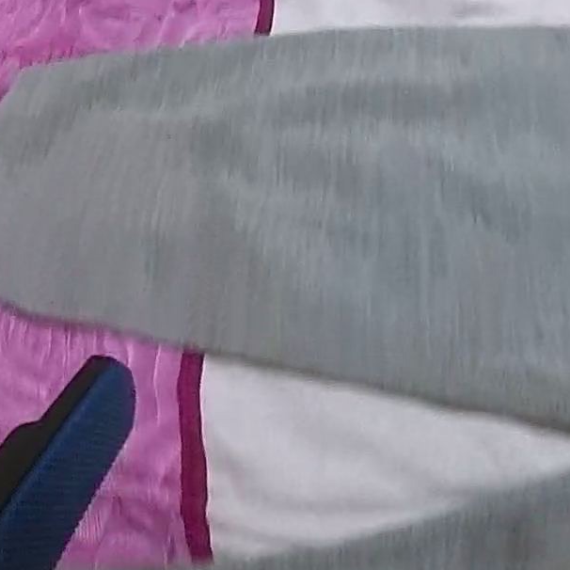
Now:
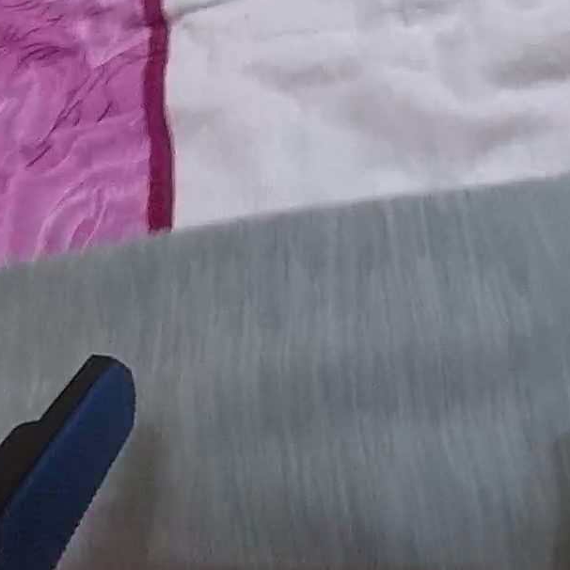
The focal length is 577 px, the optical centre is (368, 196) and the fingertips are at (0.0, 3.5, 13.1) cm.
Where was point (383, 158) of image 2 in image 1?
[397, 13]
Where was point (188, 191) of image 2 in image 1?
[280, 23]
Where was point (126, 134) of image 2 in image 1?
out of view
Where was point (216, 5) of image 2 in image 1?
out of view
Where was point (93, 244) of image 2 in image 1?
[218, 42]
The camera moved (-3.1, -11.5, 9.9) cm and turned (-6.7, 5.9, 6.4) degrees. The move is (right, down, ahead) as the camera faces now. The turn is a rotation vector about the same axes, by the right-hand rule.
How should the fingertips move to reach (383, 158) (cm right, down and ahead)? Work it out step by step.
Match in image 1: (397, 13)
Lens distortion: small
Corrected for the turn = (397, 13) rotated by (6.7, -5.9, -6.4) degrees = (312, -64)
Parallax in y = -64 − 158 = -222 px
Pixels from centre = -64 − 196 = -260 px
Depth = (focal length × move down − pixels from centre × move ahead) / parallax = (577 × (-11.5) − (-260) × 9.9) / (-222) = (-6635.5 − (-2574)) / (-222) = -4061.5 / (-222) = 18.3 cm
Right of the camera = (x − centre x) × depth / focal length = (383 − 368) × 18.3 / 577 = 0.5 cm
Down from the camera = (y − centre y) × depth / focal length = (158 − 196) × 18.3 / 577 = -1.2 cm
Offset = (right, down, depth) − fingertips = (0.5, -1.2, 18.3) − (0.0, 3.5, 13.1) = (0.5, -4.7, 5.2) cm
Between the fingers? no
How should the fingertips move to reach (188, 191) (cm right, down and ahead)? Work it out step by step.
Match in image 1: (280, 23)
Lens distortion: small
Corrected for the turn = (280, 23) rotated by (6.7, -5.9, -6.4) degrees = (189, -43)
Parallax in y = -43 − 191 = -234 px
Pixels from centre = -43 − 196 = -239 px
Depth = (focal length × move down − pixels from centre × move ahead) / parallax = (577 × (-11.5) − (-239) × 9.9) / (-234) = (-6635.5 − (-2366.1)) / (-234) = -4269.4 / (-234) = 18.2 cm
Right of the camera ≈ -5.9 cm
Down from the camera ≈ -0.2 cm
Offset = (right, down, depth) − fingertips = (-5.9, -0.2, 18.2) − (0.0, 3.5, 13.1) = (-5.9, -3.7, 5.1) cm
Between the fingers? no
